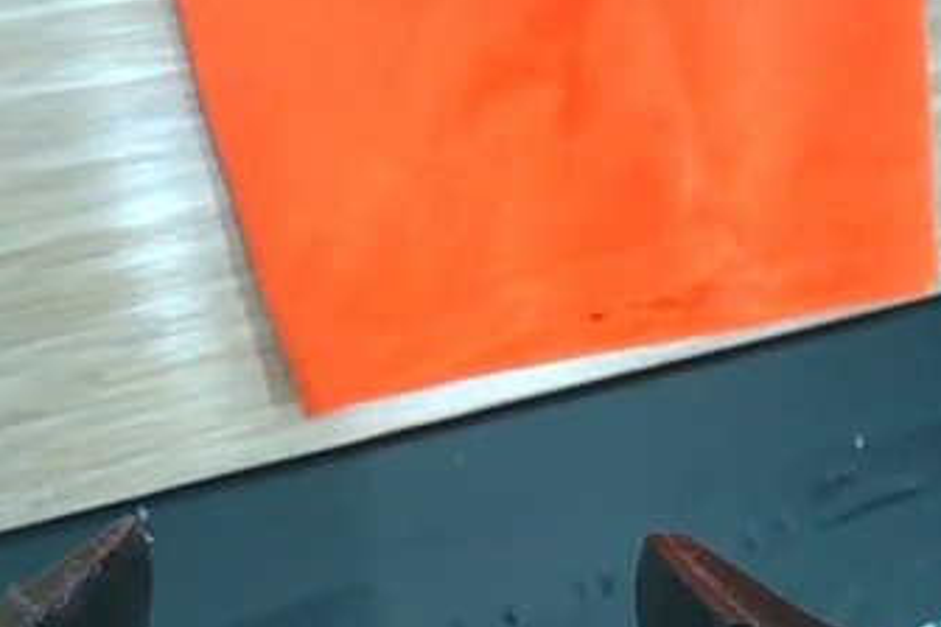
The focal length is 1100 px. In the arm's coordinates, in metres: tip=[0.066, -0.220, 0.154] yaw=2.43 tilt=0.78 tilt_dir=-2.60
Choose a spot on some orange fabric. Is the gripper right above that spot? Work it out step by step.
Orange fabric: at (555, 32)
Spot straight below the gripper: (239, 424)
Error right in the image ~ 0.081 m
Error up in the image ~ 0.100 m
Image right, in the arm's axes = (cos(yaw), sin(yaw)) = (cos(2.43), sin(2.43)) = (-0.757, 0.653)
Image up, in the arm's axes = (-sin(yaw), cos(yaw)) = (-0.653, -0.757)
Move = error right * image right + error up * image up = 0.081 * (-0.757, 0.653) + 0.100 * (-0.653, -0.757) = (-0.127, -0.023) m
New position = tip + move = (0.066, -0.220) + (-0.127, -0.023) = (-0.061, -0.243) m
Distance to move = sqrt((-0.127)**2 + (-0.023)**2) = 0.129 m
Lined up (within 0.02 m)? 0.129 >= 0.02, so no
